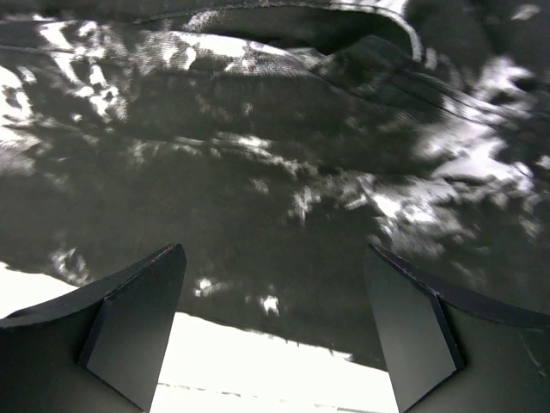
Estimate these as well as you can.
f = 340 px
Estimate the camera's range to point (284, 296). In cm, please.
25.7 cm
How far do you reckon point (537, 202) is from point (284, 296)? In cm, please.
17.8 cm
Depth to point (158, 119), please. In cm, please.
22.1 cm
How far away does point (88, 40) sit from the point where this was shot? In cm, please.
20.9 cm
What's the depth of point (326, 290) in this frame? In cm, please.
25.0 cm
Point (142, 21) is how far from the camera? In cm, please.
20.0 cm
